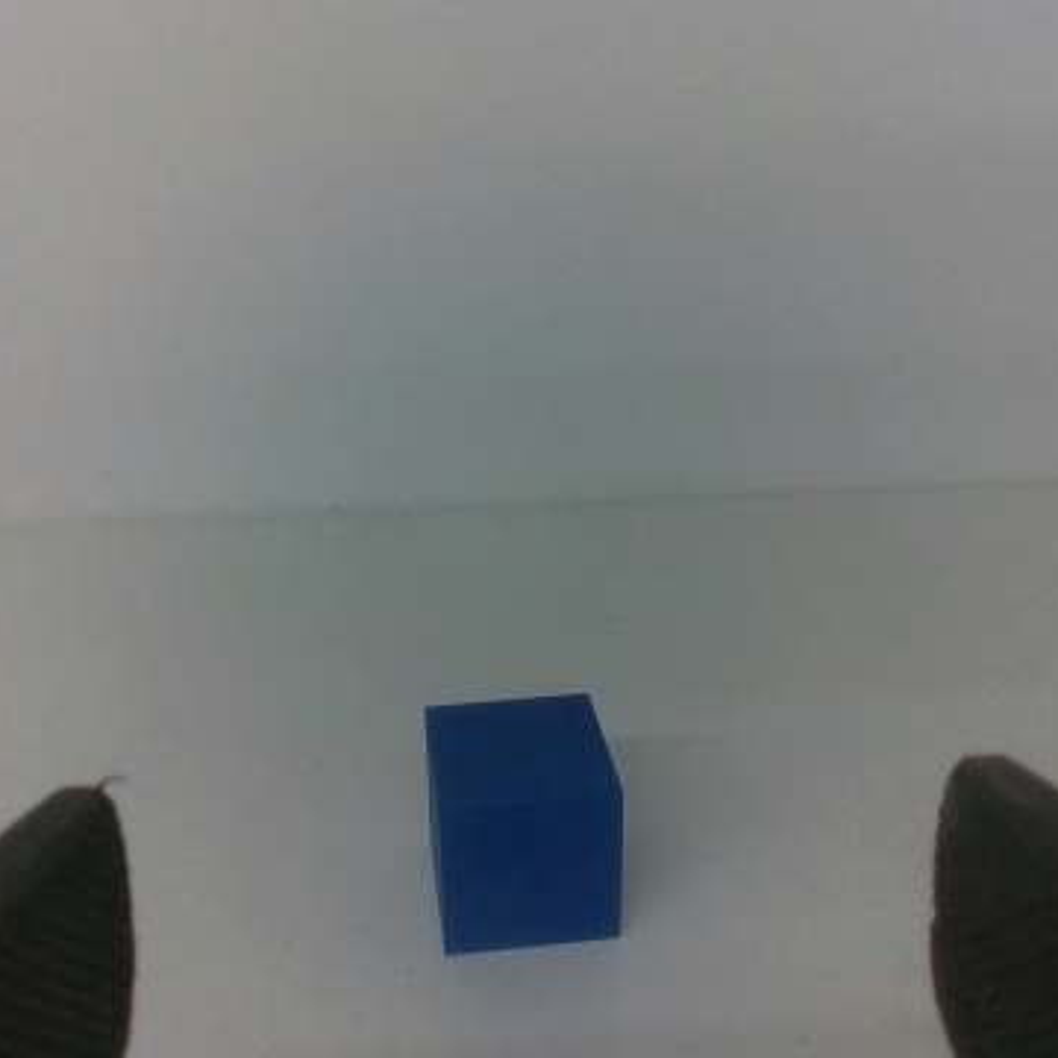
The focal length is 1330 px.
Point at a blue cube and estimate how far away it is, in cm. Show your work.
Pixel: (524, 818)
Edge pixels: (517, 701), (537, 944)
Size in pixels = √((537 - 517)² + (944 - 701)²) = 244 px
True size ≈ 6.8 cm
Depth = focal length · true size / size in pixels = 1330 · 6.8 / 244 = 37.1 cm
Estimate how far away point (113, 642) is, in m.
0.536
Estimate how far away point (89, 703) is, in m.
0.496
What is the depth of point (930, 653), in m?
0.511
